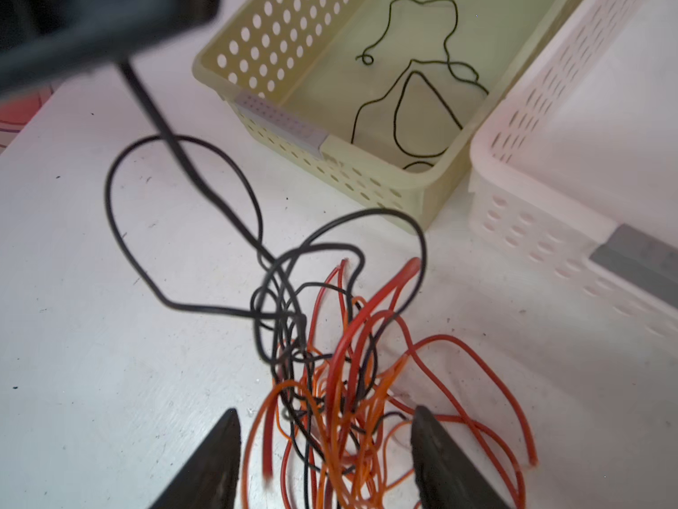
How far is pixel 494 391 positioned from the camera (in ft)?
0.595

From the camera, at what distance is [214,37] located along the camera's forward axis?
22.8cm

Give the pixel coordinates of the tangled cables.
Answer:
[345, 393]

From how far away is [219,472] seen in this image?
0.073 metres

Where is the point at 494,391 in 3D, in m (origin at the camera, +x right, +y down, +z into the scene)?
(0.089, 0.075, 0.181)

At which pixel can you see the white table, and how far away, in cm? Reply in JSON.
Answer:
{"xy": [71, 356], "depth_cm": 25.9}

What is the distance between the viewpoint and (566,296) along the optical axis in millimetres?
190

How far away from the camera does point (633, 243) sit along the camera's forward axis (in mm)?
117

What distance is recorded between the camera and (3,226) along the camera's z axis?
1.150 ft

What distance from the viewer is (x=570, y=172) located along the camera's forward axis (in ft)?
0.700

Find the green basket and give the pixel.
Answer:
[354,180]

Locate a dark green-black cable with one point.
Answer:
[440,100]

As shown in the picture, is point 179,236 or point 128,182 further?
point 128,182

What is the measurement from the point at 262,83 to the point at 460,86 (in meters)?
0.175

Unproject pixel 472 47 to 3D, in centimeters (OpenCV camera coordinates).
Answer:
(11.5, -16.9, 26.9)

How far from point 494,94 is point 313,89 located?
0.640 feet

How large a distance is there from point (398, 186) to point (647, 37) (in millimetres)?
244

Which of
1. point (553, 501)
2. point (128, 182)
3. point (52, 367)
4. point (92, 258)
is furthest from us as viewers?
point (128, 182)

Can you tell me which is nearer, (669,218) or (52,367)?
(669,218)

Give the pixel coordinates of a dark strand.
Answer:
[188, 170]

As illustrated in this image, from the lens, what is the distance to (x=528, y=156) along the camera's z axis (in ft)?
0.735

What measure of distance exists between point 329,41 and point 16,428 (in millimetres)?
451
